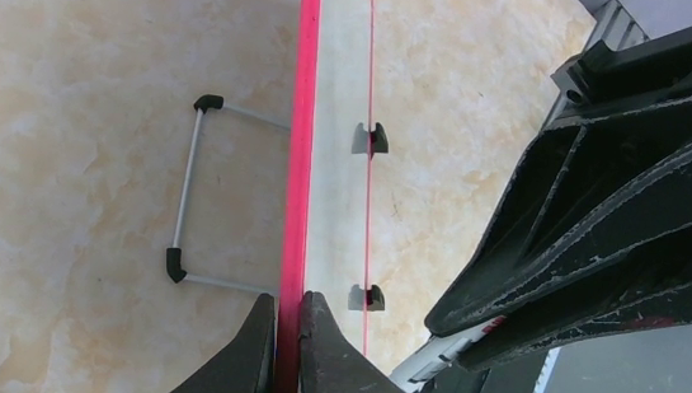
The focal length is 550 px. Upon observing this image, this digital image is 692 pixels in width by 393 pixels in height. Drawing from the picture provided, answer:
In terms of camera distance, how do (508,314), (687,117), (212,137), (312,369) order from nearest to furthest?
(312,369) < (687,117) < (508,314) < (212,137)

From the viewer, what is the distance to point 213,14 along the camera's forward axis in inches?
18.92

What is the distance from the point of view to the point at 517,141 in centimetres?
64.3

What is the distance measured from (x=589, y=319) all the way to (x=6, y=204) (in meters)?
0.349

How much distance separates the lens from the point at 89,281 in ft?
1.171

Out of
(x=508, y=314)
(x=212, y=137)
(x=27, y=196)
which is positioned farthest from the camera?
(x=212, y=137)

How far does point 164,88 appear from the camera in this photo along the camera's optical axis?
43.3 centimetres

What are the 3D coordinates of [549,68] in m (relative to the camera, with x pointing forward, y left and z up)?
(0.721, -0.249, 0.158)

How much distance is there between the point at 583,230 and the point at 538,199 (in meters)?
0.041

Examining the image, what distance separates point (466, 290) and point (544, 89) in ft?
1.896

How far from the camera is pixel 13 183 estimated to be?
1.151 ft

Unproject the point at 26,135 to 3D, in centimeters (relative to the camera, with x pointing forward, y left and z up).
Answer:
(36.5, 22.4, 4.3)

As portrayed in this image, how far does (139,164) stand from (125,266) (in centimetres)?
7.9

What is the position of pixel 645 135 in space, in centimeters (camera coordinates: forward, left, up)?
(15.7, -8.0, 1.6)

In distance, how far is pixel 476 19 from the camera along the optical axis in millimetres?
675

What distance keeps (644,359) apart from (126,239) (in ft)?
1.863

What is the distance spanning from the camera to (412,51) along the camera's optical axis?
600 mm

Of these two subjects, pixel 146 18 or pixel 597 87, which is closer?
pixel 597 87

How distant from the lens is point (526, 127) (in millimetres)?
660

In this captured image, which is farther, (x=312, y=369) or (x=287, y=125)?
(x=287, y=125)

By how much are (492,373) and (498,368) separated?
0.034 ft

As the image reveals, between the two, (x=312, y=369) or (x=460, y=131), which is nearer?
(x=312, y=369)

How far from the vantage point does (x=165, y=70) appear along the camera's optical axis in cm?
43.8
